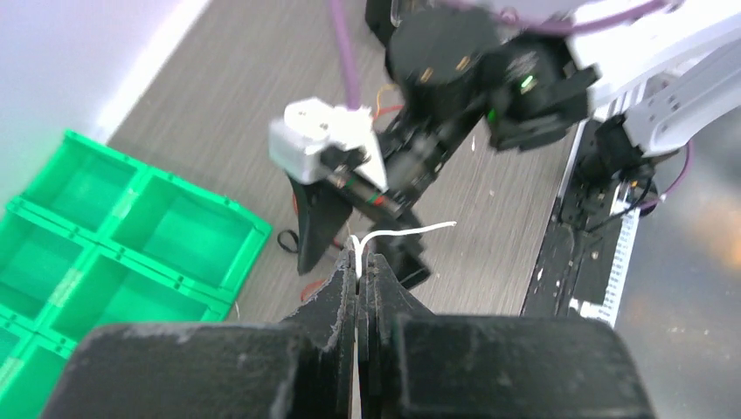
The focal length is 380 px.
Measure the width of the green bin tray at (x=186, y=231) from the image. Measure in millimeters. 120
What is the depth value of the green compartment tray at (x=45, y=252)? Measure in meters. 0.554
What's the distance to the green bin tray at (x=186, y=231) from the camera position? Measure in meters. 0.569
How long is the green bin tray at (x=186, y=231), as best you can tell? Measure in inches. 7.1
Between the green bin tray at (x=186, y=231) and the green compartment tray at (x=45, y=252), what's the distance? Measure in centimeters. 20.7
